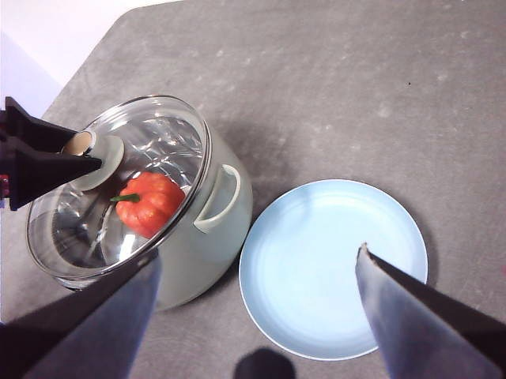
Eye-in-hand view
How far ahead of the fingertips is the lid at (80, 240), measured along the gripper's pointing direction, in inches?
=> 10.6 inches along the approach axis.
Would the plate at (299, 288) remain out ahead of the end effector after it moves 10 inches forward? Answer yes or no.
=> No.
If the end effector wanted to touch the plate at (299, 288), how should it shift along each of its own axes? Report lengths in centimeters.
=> Move the gripper 4.5 centimeters right, 17.7 centimeters down and 21.5 centimeters forward.
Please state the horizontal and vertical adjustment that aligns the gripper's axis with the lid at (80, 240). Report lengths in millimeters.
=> The sideways and vertical offset from the gripper's axis to the lid at (80, 240) is 217 millimeters left and 144 millimeters down.
